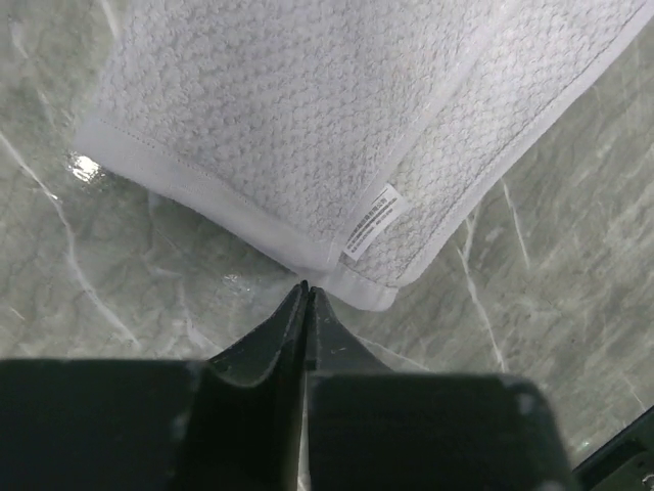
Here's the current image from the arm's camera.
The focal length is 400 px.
Which is nearer in depth, pixel (29, 354) or pixel (586, 406)? Reply in plain English.
Answer: Pixel (29, 354) sits closer.
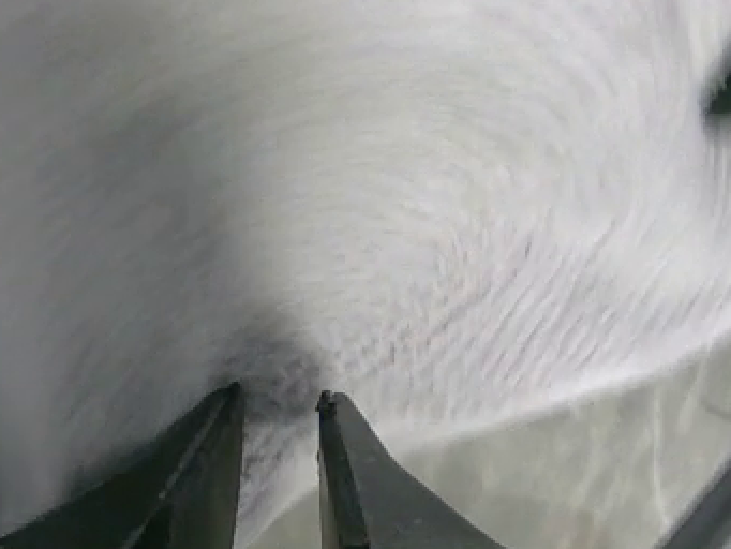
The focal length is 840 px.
Which is nearer in depth, pixel (93, 485) or pixel (567, 129)? Reply in plain English.
Answer: Pixel (93, 485) sits closer.
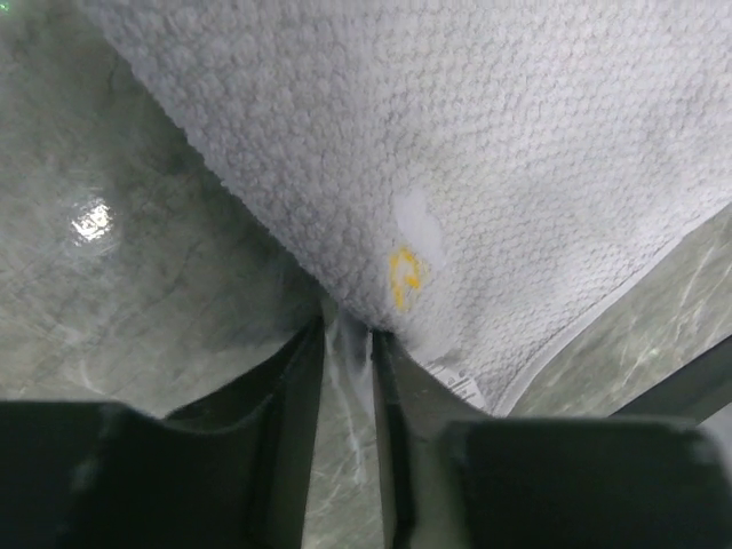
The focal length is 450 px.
Which is nearer in depth, pixel (412, 46) or pixel (726, 308)? Reply in plain English.
Answer: Pixel (412, 46) sits closer.
